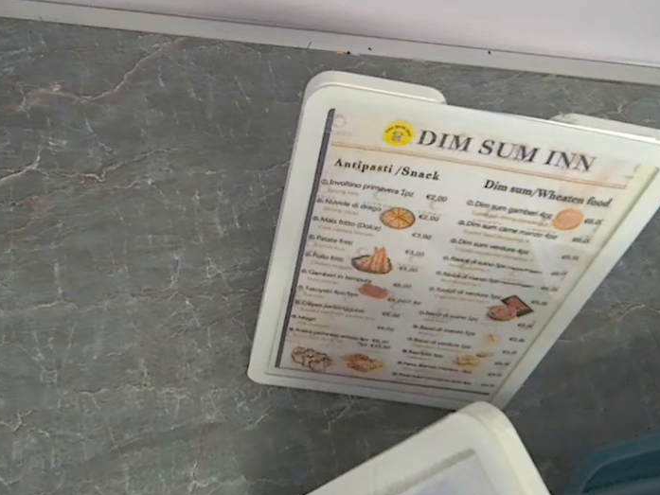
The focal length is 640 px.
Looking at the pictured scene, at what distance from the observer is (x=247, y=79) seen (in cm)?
50.8

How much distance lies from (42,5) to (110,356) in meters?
0.285

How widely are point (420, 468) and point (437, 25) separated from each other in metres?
0.417

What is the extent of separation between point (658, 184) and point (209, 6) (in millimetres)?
377

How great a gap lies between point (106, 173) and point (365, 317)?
0.219m

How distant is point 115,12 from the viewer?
1.666 feet

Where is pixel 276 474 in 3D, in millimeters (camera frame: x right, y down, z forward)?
(-34, 127, 402)

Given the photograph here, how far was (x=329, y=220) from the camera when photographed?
0.313 m

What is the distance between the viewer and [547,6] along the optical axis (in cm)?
55.0

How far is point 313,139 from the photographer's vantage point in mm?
273

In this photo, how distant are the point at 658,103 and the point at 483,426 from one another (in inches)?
19.19

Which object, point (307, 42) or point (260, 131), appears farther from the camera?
point (307, 42)

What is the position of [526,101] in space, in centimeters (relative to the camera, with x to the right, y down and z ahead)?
(16.9, -12.2, 56.2)

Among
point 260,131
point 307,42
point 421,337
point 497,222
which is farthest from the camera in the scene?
point 307,42

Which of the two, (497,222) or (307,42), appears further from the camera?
(307,42)

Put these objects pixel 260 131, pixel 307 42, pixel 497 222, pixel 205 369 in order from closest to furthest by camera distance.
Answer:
pixel 497 222, pixel 205 369, pixel 260 131, pixel 307 42

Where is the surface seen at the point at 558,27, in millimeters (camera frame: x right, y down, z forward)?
(201, -186, 571)

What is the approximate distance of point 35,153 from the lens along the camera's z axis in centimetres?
44.7

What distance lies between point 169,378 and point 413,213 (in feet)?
0.646

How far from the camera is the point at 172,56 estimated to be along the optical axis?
502mm

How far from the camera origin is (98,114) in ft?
1.537

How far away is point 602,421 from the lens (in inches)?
18.24

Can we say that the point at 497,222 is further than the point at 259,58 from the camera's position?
No
